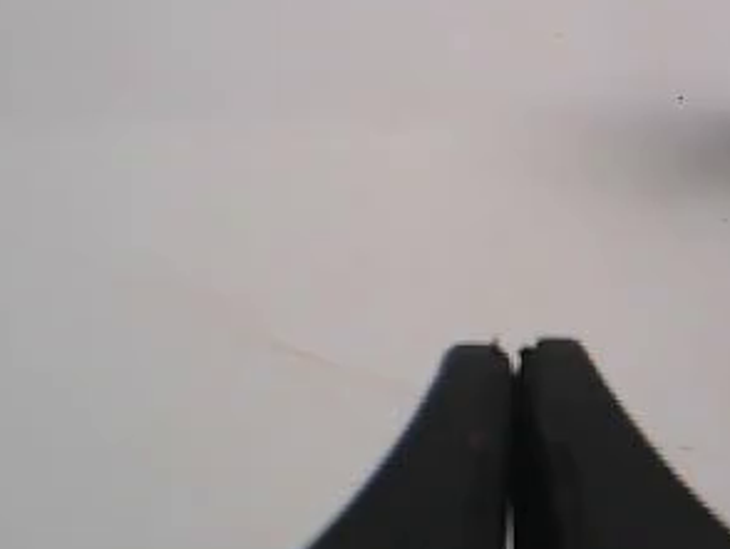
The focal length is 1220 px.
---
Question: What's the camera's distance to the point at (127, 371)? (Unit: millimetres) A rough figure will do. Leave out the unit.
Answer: 383

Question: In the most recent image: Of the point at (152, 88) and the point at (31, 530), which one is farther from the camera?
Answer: point at (152, 88)

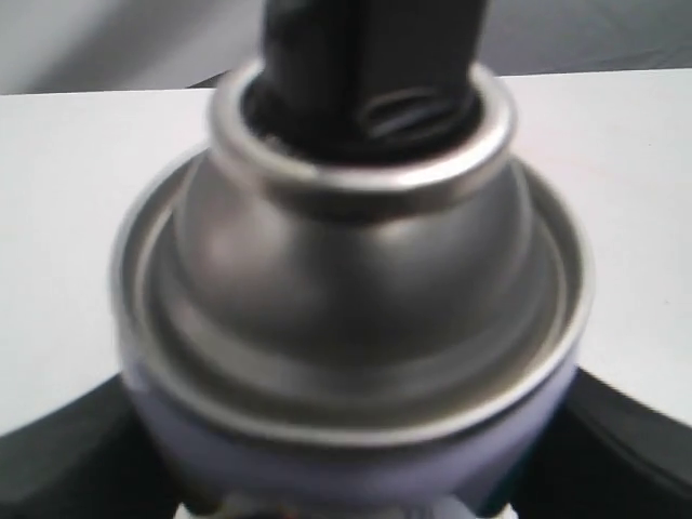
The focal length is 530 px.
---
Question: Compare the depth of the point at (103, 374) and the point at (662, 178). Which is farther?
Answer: point at (662, 178)

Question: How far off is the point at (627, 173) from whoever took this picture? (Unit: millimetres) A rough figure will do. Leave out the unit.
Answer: 295

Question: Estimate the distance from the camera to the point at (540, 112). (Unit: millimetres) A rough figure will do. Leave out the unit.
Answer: 346

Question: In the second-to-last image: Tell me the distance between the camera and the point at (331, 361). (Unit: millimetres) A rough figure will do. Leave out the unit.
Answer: 382

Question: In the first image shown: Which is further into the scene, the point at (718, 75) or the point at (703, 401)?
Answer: point at (718, 75)

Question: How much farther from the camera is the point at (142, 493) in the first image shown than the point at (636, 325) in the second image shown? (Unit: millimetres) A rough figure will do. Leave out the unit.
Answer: 128

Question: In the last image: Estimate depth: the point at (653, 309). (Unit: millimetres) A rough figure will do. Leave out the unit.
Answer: 223

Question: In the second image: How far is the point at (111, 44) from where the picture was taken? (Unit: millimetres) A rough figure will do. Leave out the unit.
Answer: 589

